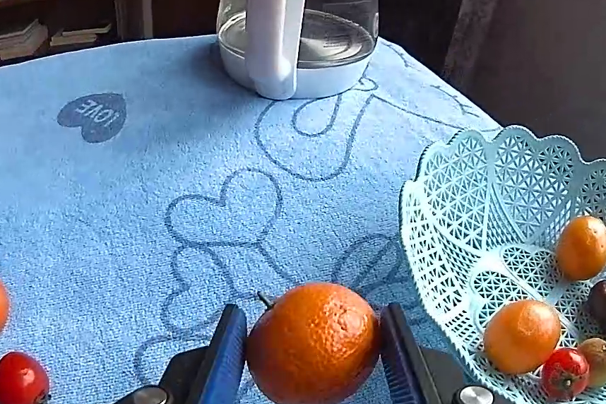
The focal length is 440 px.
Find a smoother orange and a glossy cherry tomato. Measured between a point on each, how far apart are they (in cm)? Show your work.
Smoother orange: at (311, 348), depth ≈ 10.5 cm
Glossy cherry tomato: at (20, 383), depth ≈ 14.5 cm
Offset across the image ≈ 13.2 cm
Depth offset = 14.5 - 10.5 = 4.0 cm
Total distance = sqrt(offset across the image^2 + depth offset^2) = sqrt(13.2^2 + 4.0^2) = 13.8 cm
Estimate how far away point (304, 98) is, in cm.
37.9
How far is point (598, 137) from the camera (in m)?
0.735
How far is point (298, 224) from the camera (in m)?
0.259
